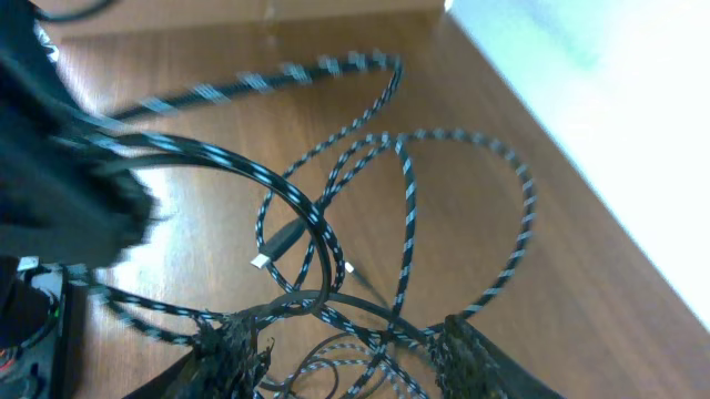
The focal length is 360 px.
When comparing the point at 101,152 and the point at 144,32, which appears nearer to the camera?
the point at 101,152

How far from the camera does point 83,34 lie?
67.1 cm

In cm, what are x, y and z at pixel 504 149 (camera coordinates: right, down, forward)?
(25.7, -8.4, 60.7)

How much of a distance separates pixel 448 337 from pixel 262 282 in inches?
15.09

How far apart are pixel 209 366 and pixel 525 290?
48.2cm

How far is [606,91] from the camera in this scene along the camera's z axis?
1.745ft

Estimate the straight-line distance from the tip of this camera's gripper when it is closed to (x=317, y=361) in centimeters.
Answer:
33.5

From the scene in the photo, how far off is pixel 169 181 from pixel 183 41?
0.340 meters

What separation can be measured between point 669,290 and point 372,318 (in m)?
0.413

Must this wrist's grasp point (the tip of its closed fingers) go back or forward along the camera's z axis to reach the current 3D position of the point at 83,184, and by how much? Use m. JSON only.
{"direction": "back", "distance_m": 0.017}

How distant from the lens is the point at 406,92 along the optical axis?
0.668m

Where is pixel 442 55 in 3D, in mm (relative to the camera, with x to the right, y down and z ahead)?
(188, -298, 747)

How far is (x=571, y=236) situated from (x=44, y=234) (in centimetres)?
59.0

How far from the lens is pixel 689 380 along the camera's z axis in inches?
16.58

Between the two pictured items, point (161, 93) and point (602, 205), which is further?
point (161, 93)

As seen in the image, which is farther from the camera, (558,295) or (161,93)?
(161,93)

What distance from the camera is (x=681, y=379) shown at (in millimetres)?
420

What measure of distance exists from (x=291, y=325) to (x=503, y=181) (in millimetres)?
386

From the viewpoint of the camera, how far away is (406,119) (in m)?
0.627

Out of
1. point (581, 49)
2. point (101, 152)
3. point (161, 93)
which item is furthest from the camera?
point (161, 93)

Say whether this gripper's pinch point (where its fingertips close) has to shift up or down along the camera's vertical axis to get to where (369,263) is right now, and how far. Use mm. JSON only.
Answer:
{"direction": "down", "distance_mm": 49}

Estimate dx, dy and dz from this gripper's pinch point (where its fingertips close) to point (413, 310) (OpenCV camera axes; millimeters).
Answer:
(75, 101, 342)

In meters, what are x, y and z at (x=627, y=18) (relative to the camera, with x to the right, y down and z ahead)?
(0.375, -0.246, 0.485)

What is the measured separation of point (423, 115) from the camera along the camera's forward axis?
0.637m

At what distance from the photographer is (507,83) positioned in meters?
0.714

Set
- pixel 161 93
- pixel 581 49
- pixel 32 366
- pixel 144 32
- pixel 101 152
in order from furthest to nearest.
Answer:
pixel 144 32 > pixel 161 93 > pixel 581 49 > pixel 32 366 > pixel 101 152

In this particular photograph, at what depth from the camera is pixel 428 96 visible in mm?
668
